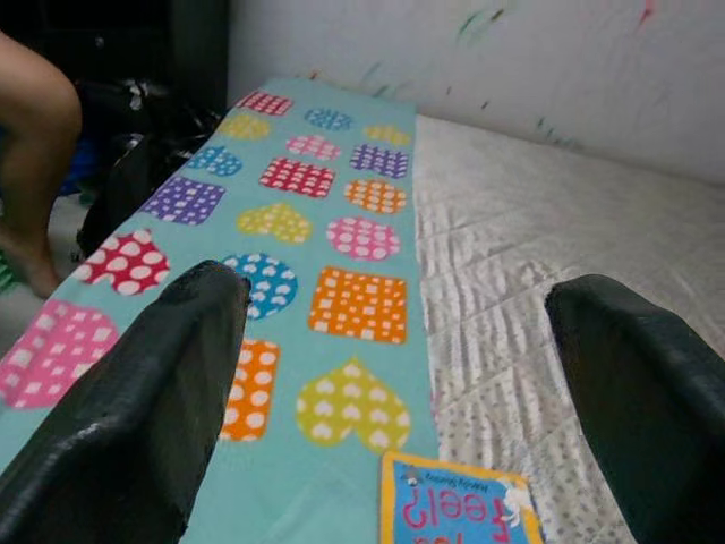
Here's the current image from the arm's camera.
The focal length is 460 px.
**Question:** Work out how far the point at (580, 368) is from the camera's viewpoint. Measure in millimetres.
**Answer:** Estimated at 92 mm.

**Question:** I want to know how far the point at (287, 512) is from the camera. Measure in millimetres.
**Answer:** Looks like 396 mm.

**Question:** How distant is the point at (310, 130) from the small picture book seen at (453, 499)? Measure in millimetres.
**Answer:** Close to 838 mm.

